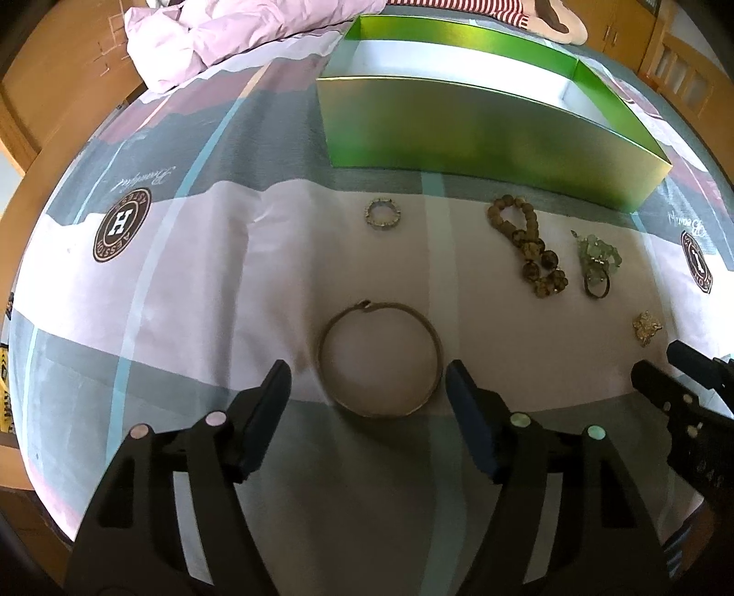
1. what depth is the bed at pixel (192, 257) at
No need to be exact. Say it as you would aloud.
Six inches.
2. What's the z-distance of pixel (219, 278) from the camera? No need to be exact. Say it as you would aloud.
Six inches.
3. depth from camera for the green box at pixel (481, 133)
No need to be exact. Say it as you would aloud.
Six inches.
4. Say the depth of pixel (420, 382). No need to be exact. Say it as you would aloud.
Five inches.
